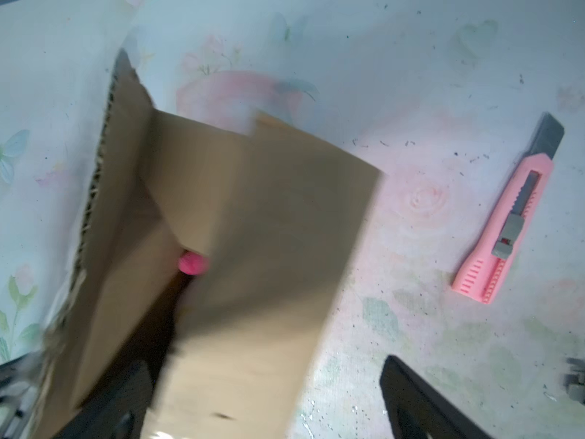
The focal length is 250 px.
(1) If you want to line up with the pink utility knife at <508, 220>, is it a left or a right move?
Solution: right
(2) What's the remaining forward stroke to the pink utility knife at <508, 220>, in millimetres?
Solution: 151
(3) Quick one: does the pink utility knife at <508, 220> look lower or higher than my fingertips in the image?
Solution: higher
